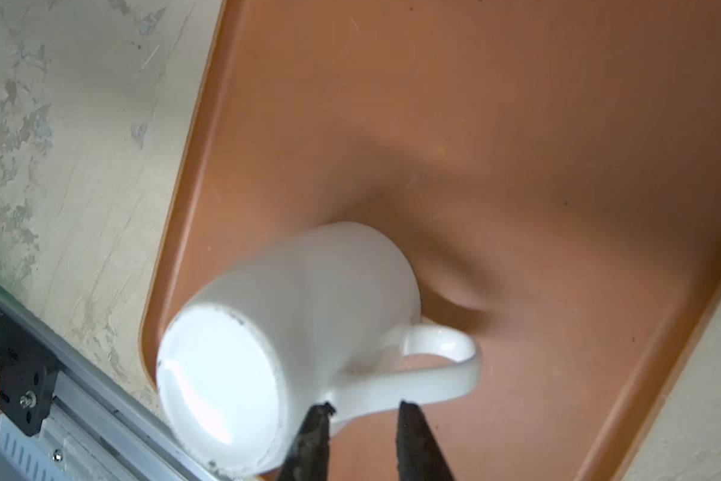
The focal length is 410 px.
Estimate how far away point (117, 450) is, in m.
0.31
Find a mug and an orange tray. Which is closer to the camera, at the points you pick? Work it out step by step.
Mug: at (281, 341), depth ≈ 12.4 cm
Orange tray: at (532, 51), depth ≈ 18.2 cm
Comparison: 12.4 < 18.2
Closer: mug
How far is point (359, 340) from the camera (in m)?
0.15
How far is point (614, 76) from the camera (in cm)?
17.1
